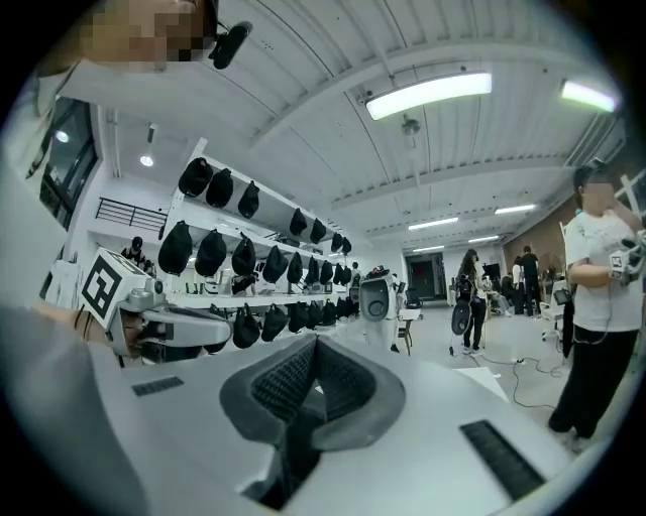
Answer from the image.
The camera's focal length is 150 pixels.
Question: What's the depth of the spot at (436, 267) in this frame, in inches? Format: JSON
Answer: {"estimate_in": 182.6}

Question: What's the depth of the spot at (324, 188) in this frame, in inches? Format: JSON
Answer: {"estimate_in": 106.0}

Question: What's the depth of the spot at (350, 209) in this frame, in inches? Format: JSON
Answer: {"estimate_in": 133.2}

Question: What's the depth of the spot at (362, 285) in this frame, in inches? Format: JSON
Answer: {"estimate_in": 62.0}

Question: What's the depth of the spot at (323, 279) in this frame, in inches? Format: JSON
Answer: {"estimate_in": 62.5}

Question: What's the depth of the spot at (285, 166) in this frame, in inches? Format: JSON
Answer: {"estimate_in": 82.3}

